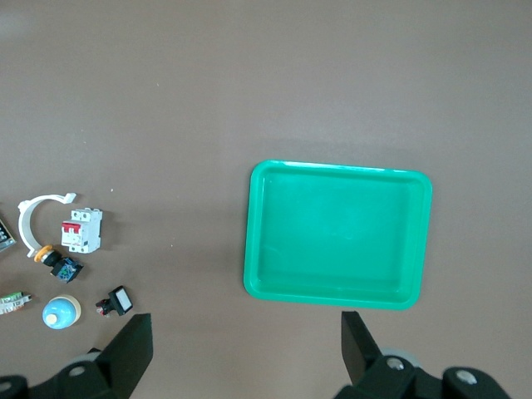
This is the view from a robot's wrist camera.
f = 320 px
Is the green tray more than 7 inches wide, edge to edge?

yes

